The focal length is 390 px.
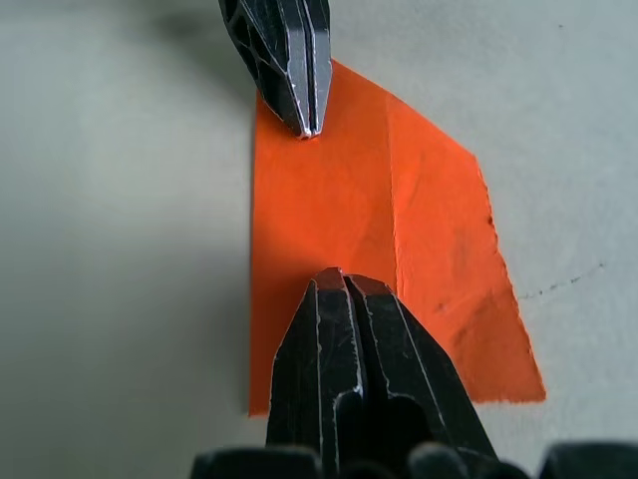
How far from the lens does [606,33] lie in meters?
0.151

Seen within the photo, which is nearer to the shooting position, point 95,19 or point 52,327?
point 52,327

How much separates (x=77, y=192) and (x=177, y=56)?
0.058m

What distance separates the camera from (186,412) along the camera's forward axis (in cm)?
8.7

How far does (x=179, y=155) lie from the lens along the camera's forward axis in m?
0.117

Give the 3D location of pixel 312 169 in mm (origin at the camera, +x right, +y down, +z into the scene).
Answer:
(-2, -21, 119)

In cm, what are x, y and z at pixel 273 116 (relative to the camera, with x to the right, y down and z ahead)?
(-1.5, -3.8, 12.4)

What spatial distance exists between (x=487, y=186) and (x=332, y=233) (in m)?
0.050

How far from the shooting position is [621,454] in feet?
0.148

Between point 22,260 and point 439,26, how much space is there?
6.21 inches

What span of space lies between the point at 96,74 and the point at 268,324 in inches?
4.00

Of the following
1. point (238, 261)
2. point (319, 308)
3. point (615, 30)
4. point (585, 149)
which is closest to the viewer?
point (319, 308)

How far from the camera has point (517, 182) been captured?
0.391 ft

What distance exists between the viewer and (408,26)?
147 millimetres

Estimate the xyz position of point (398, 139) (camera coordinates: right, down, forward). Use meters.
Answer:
(0.025, -0.031, 0.124)

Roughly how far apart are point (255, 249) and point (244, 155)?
3.1cm

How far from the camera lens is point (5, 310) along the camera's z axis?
94 mm

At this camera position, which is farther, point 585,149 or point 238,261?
point 585,149

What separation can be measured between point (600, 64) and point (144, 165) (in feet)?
0.541

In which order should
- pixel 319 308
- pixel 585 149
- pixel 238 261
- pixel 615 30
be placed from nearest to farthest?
pixel 319 308, pixel 238 261, pixel 585 149, pixel 615 30

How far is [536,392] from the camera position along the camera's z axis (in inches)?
3.64

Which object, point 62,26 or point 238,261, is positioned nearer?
point 238,261

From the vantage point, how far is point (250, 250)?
10.7 cm
